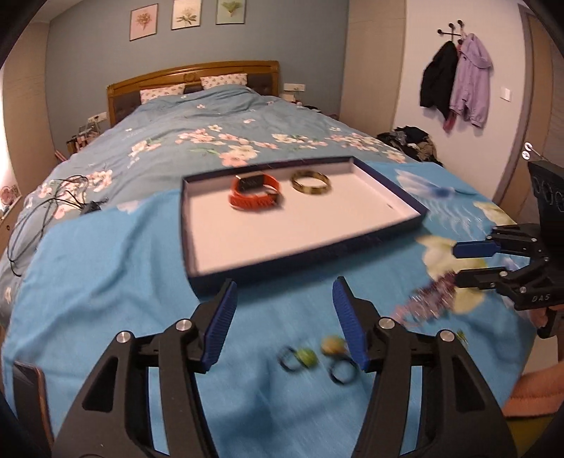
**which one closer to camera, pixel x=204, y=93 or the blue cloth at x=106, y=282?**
the blue cloth at x=106, y=282

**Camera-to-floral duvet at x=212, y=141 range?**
~0.627 metres

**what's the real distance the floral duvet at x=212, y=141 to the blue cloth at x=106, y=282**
~0.575 metres

